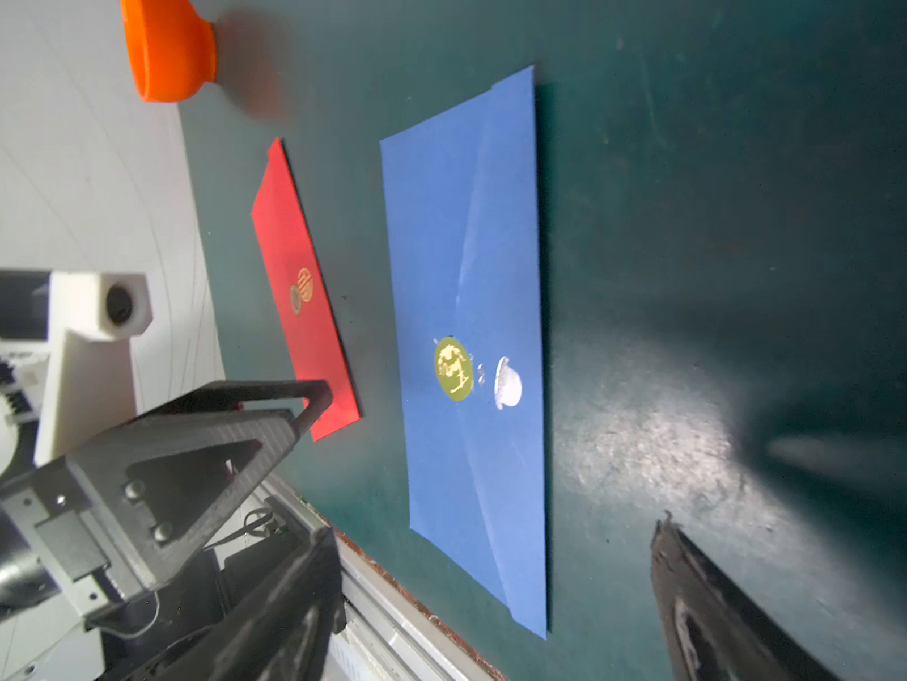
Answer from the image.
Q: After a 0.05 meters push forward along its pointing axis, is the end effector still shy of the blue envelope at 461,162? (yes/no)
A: Yes.
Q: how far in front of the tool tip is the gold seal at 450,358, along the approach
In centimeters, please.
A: 10.7 centimeters.
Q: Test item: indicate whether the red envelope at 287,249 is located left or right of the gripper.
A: Left.
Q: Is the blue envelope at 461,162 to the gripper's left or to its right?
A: Left.
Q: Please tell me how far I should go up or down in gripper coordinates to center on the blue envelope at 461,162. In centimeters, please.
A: Up 7.6 centimeters.
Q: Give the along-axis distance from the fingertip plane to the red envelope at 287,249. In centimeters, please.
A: 25.9 centimeters.
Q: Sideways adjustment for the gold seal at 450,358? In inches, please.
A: Left 0.8 inches.
